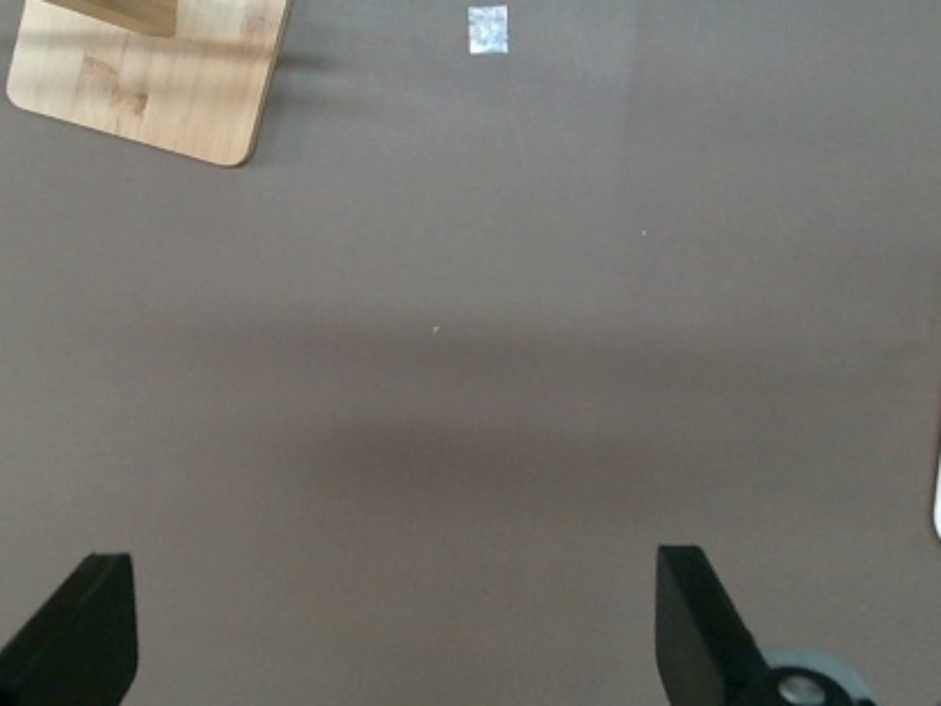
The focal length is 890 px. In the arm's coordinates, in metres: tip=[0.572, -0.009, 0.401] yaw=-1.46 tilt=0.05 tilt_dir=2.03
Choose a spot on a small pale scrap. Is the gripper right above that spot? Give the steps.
Small pale scrap: pixel (487, 19)
Spot straight below the gripper: (471, 266)
Error right in the picture ~ 0.013 m
Error up in the picture ~ 0.155 m
Picture right, in the arm's axes = (cos(yaw), sin(yaw)) = (cos(-1.46), sin(-1.46)) = (0.111, -0.994)
Picture up, in the arm's axes = (-sin(yaw), cos(yaw)) = (0.994, 0.111)
Move = error right * picture right + error up * picture up = 0.013 * (0.111, -0.994) + 0.155 * (0.994, 0.111) = (0.156, 0.004) m
New position = tip + move = (0.572, -0.009) + (0.156, 0.004) = (0.728, -0.005) m
Length of the move = sqrt(0.156**2 + 0.004**2) = 0.156 m
Lined up (within 0.02 m)? 0.156 >= 0.02, so no
